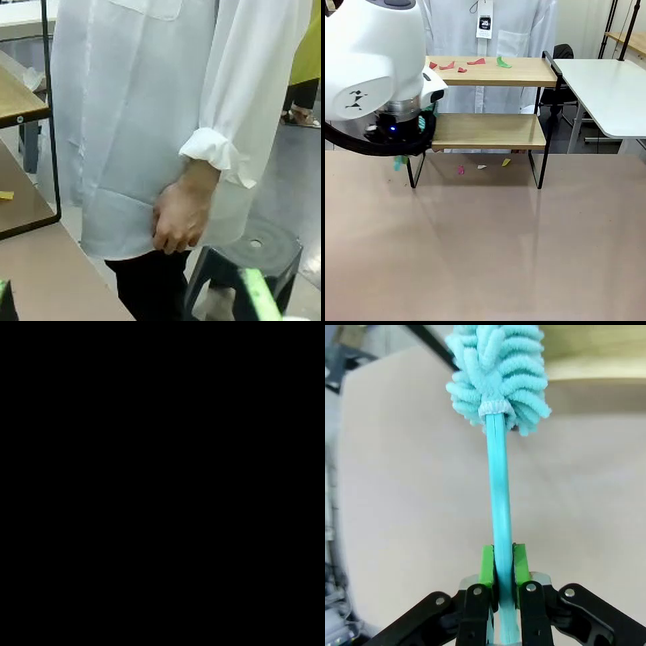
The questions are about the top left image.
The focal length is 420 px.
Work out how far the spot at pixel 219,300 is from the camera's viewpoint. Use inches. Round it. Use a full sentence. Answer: Seen from the camera, the spot at pixel 219,300 lies at a depth of 56 inches.
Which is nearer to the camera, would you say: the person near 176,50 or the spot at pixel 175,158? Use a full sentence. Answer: Measured from the camera, the closer of the person near 176,50 and the spot at pixel 175,158 is the person near 176,50.
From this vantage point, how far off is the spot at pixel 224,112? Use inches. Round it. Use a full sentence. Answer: The z-distance from the camera to the spot at pixel 224,112 is 23 inches.
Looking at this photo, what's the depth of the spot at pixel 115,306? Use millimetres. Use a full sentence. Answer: From where the picture was taken, the spot at pixel 115,306 is about 422 millimetres away.
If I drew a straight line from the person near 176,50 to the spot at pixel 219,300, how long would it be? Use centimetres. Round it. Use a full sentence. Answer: The person near 176,50 and the spot at pixel 219,300 sit about 109 centimetres from each other.
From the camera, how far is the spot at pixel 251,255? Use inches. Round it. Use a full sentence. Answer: The spot at pixel 251,255 lies at roughly 46 inches from the camera.
